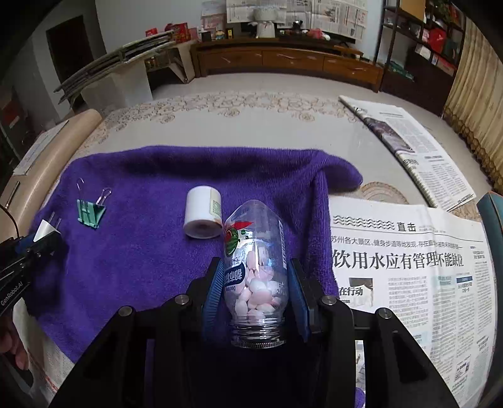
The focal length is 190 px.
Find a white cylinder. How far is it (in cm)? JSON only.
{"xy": [203, 217], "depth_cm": 13.0}
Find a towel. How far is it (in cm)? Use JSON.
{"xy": [151, 176], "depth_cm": 18.3}
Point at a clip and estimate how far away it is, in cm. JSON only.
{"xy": [90, 213], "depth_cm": 15.2}
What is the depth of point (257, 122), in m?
0.246
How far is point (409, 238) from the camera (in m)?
0.144
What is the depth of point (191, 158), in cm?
16.4
